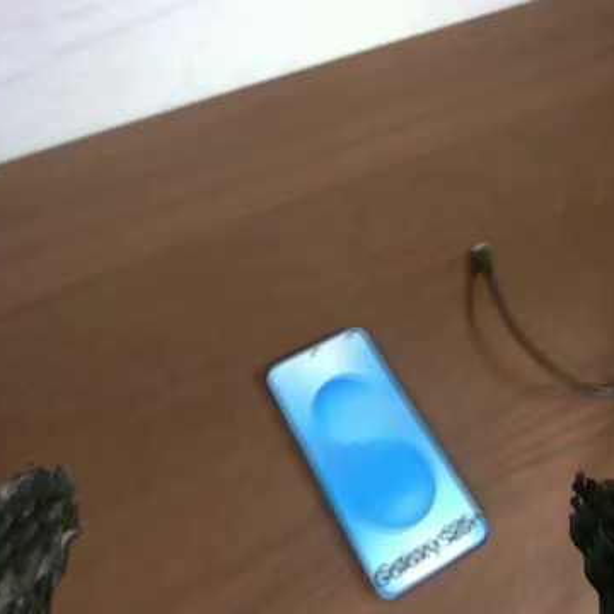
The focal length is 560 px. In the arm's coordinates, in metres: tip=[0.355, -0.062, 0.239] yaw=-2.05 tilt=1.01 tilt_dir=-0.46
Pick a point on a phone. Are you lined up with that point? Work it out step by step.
Phone: at (408, 512)
Spot straight below the gripper: (341, 603)
Error right in the image ~ 0.040 m
Error up in the image ~ 0.048 m
Image right, in the arm's axes = (cos(yaw), sin(yaw)) = (cos(-2.05), sin(-2.05)) = (-0.461, -0.887)
Image up, in the arm's axes = (-sin(yaw), cos(yaw)) = (0.887, -0.461)
Move = error right * image right + error up * image up = 0.040 * (-0.461, -0.887) + 0.048 * (0.887, -0.461) = (0.024, -0.058) m
New position = tip + move = (0.355, -0.062) + (0.024, -0.058) = (0.379, -0.120) m
Distance to move = sqrt(0.024**2 + (-0.058)**2) = 0.063 m
Lined up (within 0.02 m)? 0.063 >= 0.02, so no
